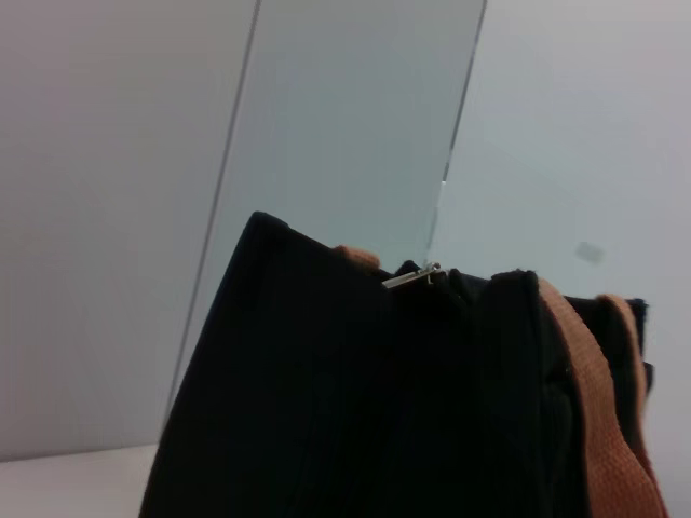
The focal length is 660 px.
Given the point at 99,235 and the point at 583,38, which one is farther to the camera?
the point at 583,38

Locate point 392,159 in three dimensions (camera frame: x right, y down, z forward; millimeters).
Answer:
(65, -125, 795)

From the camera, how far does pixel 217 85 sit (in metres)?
0.540

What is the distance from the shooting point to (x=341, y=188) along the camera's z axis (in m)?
0.719

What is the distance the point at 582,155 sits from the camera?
2.779 feet

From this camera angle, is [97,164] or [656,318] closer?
[97,164]

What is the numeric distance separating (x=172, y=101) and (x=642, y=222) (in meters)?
0.587

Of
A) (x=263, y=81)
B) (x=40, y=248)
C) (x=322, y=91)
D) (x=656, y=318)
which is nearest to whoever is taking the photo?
(x=40, y=248)

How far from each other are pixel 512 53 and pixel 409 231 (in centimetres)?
28.3

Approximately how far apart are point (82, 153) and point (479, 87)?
61.6 cm

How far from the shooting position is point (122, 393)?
1.749 feet

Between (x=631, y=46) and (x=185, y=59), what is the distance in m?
0.595

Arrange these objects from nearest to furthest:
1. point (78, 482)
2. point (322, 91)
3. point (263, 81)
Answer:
1. point (78, 482)
2. point (263, 81)
3. point (322, 91)

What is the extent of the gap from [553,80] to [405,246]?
29.3cm

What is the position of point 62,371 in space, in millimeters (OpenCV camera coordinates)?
(-201, 80, 483)

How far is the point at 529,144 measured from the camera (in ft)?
2.883

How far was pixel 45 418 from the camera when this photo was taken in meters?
0.480

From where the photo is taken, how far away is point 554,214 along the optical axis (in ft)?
2.807

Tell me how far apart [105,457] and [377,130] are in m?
0.443

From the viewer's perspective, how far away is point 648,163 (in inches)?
31.96

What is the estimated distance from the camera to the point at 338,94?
678mm

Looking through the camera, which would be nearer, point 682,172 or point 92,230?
point 92,230

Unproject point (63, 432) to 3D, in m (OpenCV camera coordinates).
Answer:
(-0.205, 0.127, 0.495)
